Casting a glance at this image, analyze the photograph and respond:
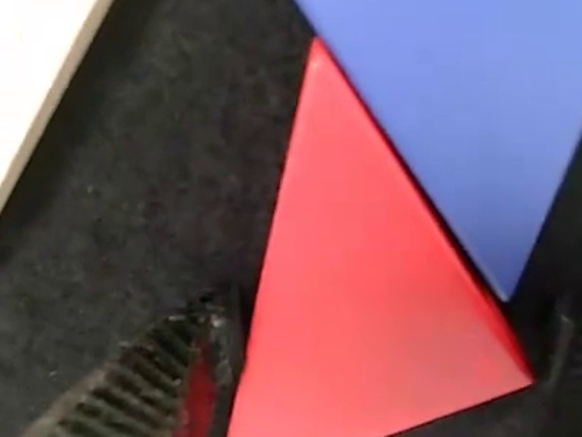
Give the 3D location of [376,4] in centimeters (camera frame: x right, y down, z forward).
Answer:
(1.1, -2.7, 8.2)

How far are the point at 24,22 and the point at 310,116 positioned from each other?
0.042 m

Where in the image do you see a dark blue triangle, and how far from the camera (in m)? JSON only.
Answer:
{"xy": [467, 39], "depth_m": 0.083}

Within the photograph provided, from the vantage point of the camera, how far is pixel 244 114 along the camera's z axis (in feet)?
0.326

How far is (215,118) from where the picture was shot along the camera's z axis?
100 mm

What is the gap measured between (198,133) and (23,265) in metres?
0.043

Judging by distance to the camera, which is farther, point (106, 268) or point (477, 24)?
point (106, 268)

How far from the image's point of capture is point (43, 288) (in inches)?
4.70

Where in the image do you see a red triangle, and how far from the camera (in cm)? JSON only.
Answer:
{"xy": [367, 298], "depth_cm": 10.9}

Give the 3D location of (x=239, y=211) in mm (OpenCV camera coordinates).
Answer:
(-9, -1, 108)

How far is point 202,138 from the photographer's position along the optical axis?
0.102m

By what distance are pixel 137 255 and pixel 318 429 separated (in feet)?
0.160

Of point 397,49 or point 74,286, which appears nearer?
point 397,49

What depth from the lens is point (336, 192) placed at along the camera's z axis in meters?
0.099

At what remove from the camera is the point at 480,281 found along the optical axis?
108mm

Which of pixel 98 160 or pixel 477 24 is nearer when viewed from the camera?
pixel 477 24

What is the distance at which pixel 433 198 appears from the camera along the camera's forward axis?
0.315 feet

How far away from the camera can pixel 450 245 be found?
0.335ft

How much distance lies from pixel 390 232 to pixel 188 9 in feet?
0.148
